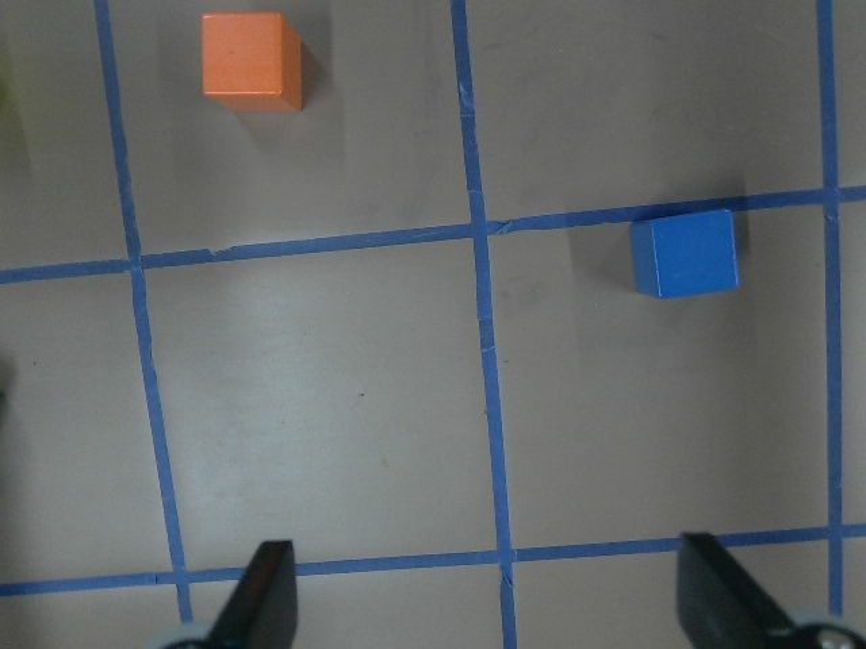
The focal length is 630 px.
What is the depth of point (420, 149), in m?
0.430
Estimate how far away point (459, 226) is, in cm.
43.6
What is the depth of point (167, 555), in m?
0.475
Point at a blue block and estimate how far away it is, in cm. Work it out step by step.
Position in the image: (684, 253)
Opposite edges: (633, 262), (735, 248)
Span in pixels = sqrt((735 - 633)^2 + (262 - 248)^2) = 103 px
Actual span: about 6.2 cm
Depth = focal length * actual span / span in pixels = 630 * 6.2 / 103 = 37.9 cm
